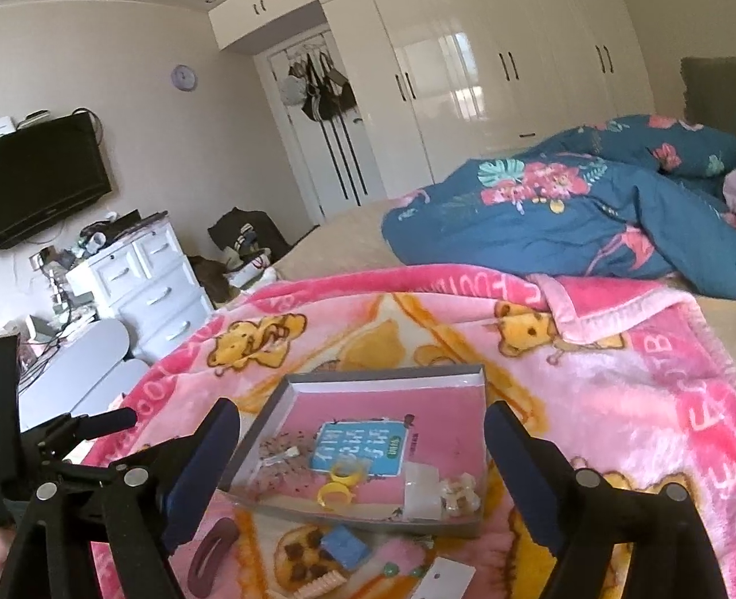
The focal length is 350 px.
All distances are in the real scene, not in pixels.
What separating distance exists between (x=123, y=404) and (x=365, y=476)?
1.687ft

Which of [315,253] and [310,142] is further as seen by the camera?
[310,142]

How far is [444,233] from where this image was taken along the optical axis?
2.303 feet

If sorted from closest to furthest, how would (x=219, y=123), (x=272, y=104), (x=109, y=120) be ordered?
(x=109, y=120) < (x=219, y=123) < (x=272, y=104)

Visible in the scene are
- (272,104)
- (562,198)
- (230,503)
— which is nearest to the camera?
(230,503)

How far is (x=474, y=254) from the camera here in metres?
0.628

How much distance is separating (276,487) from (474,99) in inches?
105.04

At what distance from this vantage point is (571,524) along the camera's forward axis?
0.211 feet

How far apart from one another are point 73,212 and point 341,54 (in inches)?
85.21

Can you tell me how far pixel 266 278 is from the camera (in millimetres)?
1146

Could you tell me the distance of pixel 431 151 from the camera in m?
2.508

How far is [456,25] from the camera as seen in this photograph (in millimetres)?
1941

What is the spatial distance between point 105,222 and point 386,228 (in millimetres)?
1345

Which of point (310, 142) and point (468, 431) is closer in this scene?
point (468, 431)

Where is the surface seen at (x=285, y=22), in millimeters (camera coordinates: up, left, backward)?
(2390, 688, -2278)

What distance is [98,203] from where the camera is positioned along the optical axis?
140.8 centimetres

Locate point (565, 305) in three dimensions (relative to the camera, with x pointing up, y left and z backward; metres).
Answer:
(-0.007, -0.307, -0.487)

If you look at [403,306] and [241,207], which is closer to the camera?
[403,306]

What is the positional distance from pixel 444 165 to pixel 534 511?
2742 mm

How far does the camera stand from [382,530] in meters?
0.288

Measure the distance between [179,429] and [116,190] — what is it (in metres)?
1.689

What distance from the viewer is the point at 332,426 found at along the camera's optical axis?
0.460 m

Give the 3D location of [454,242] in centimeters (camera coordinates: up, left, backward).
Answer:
(11.2, -16.9, -67.2)
